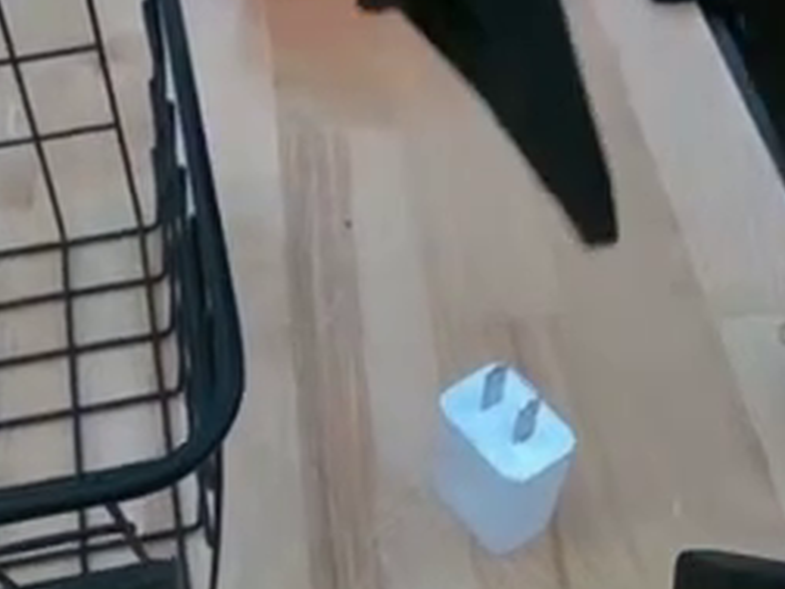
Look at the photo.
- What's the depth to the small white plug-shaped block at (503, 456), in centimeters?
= 26.0
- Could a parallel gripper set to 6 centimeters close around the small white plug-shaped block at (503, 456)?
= yes
